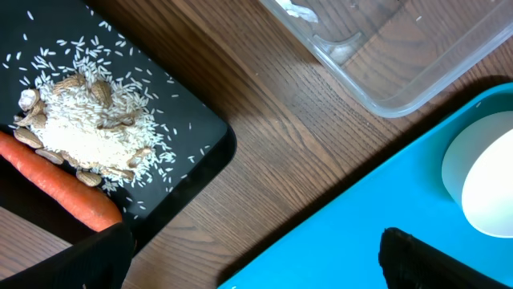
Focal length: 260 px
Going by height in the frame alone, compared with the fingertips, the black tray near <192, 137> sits higher.
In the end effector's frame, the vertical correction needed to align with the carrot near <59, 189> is 2.7 in down.
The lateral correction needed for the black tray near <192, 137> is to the left.
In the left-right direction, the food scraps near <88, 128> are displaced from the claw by 5.5 in left.
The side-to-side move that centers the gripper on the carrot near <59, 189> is 7.1 in left.
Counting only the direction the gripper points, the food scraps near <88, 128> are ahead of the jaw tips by 5.0 in.
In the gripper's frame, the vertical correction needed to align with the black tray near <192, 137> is 1.1 in down.
